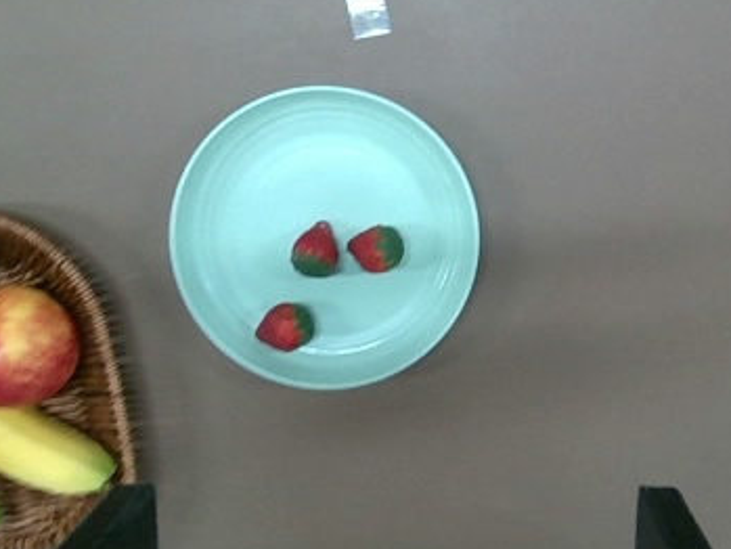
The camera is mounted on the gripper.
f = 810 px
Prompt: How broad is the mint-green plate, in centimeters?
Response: 19.7

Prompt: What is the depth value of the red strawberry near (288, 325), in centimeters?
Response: 52.1

